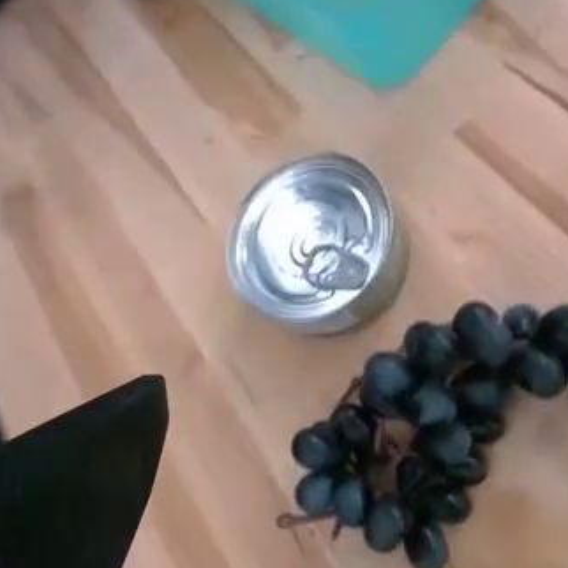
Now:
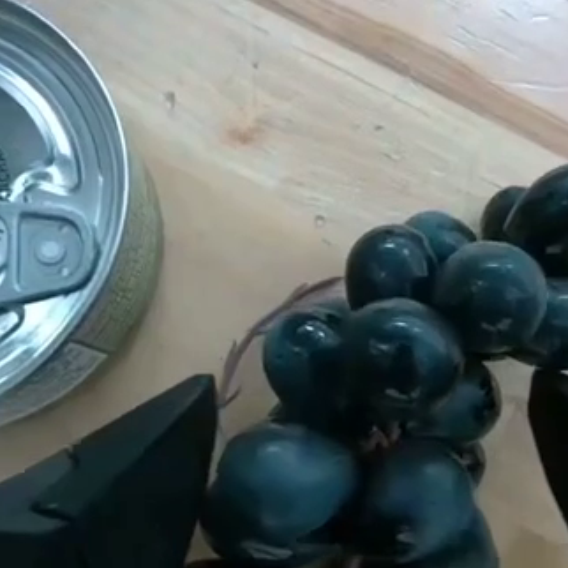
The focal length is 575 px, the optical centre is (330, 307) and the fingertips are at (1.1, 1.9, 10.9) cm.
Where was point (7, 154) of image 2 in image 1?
[350, 228]
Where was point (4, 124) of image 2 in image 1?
[353, 215]
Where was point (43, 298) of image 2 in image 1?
[342, 289]
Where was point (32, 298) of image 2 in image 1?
[339, 288]
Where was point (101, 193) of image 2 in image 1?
[376, 254]
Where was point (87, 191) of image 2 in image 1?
[373, 251]
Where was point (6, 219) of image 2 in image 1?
[339, 255]
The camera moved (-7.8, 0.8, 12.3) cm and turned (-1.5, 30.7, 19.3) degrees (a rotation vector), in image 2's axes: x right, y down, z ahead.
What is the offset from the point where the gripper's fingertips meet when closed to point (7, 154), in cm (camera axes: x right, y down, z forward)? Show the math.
Same point in image 1: (350, 228)
Lens distortion: small
With the camera's turn undone = (350, 228) rotated by (1.5, -30.7, -19.3) degrees = (-16, 255)
Disparity in y = 255 - 154 = 101 px
Pixels from centre = 255 - 307 = -52 px
Depth = (focal length × move down - pixels from centre × move ahead) / disparity = (575 × 0.8 - (-52) × 12.3) / 101 = (460 - (-639.6)) / 101 = 1099.6 / 101 = 10.9 cm
Right of the camera = (x - centre x) × depth / focal length = (7 - 330) × 10.9 / 575 = -6.1 cm
Down from the camera = (y - centre y) × depth / focal length = (154 - 307) × 10.9 / 575 = -2.9 cm
Offset = (right, down, depth) - fingertips = (-6.1, -2.9, 10.9) - (1.1, 1.9, 10.9) = (-7.2, -4.8, 0.0) cm
Would closing now pinch that exact spot? no
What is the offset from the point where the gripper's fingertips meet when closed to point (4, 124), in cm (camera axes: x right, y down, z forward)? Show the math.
Same point in image 1: (353, 215)
Lens distortion: small
With the camera's turn undone = (353, 215) rotated by (1.5, -30.7, -19.3) degrees = (-18, 240)
Disparity in y = 240 - 124 = 116 px
Pixels from centre = 240 - 307 = -67 px
Depth = (focal length × move down - pixels from centre × move ahead) / disparity = (575 × 0.8 - (-67) × 12.3) / 116 = (460 - (-824.1)) / 116 = 1284.1 / 116 = 11.1 cm
Right of the camera = (x - centre x) × depth / focal length = (4 - 330) × 11.1 / 575 = -6.3 cm
Down from the camera = (y - centre y) × depth / focal length = (124 - 307) × 11.1 / 575 = -3.5 cm
Offset = (right, down, depth) - fingertips = (-6.3, -3.5, 11.1) - (1.1, 1.9, 10.9) = (-7.4, -5.4, 0.2) cm
Would closing now pinch that exact spot? no
